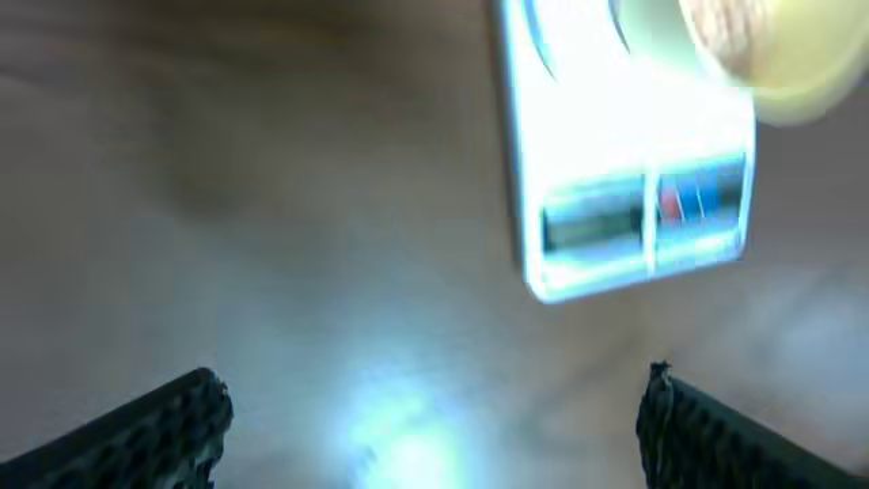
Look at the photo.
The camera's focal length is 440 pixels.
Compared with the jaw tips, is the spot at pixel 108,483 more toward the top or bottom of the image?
bottom
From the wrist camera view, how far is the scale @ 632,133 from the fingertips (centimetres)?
approx. 19.1 centimetres
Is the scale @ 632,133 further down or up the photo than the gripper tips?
up
